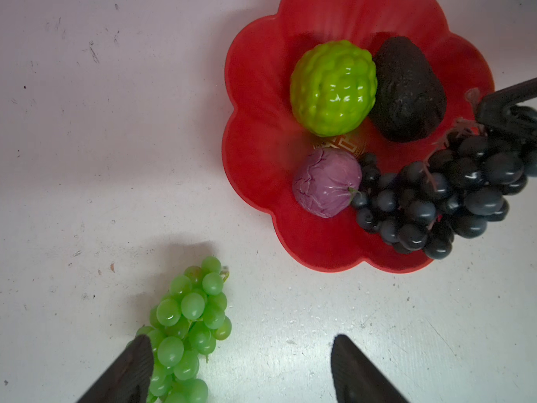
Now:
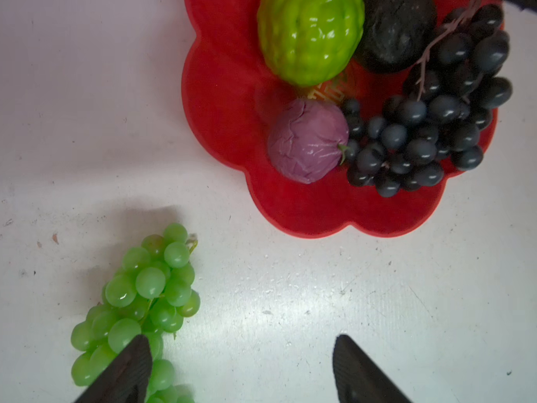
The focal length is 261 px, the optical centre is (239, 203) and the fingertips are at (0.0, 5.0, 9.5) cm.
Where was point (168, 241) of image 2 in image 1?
[206, 271]
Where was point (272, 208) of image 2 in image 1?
[293, 244]
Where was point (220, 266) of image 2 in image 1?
[248, 296]
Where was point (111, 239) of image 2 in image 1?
[157, 269]
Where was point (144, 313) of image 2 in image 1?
[185, 334]
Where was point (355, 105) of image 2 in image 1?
[373, 159]
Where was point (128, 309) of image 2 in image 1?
[173, 329]
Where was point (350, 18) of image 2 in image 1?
[363, 88]
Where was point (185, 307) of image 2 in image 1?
[219, 330]
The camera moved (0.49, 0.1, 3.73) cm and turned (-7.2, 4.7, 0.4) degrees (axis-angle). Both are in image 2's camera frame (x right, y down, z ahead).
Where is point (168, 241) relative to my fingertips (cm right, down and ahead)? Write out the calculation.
Same point in image 1: (206, 271)
Lens distortion: small
With the camera's turn undone = (206, 271) rotated by (7.2, -4.7, -0.4) degrees = (185, 238)
Shift in x = 185 - 168 = 17 px
Pixels from centre = 185 - 239 = -54 px
Depth = (focal length * move right - pixels from centre * move ahead) / shift = (261 * 0.49 - (-54) * 3.73) / 17 = (127.89 - (-201.42)) / 17 = 329.31 / 17 = 19.4 cm
Right of the camera: about -5.2 cm
Down from the camera: about 2.6 cm
From the fingertips = (right, down, depth) - fingertips = (-5.2, 2.6, 19.4) - (0.0, 5.0, 9.5) = (-5.2, -2.4, 9.9) cm
Is that point where the fingertips would close? no
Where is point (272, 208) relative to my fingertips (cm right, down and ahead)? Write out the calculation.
Same point in image 1: (293, 244)
Lens distortion: small
With the camera's turn undone = (293, 244) rotated by (7.2, -4.7, -0.4) degrees = (271, 210)
Shift in y = 210 - 208 = 2 px, too small to triangulate
Depth by eye: about 19.0 cm
Right of the camera = (x - centre x) * depth / focal length = (272 - 239) * 19.0 / 261 = 2.4 cm
Down from the camera = (y - centre y) * depth / focal length = (208 - 203) * 19.0 / 261 = 0.4 cm
From the fingertips = (right, down, depth) - fingertips = (2.4, 0.4, 19.0) - (0.0, 5.0, 9.5) = (2.4, -4.6, 9.5) cm
Is that point where the fingertips would close? no
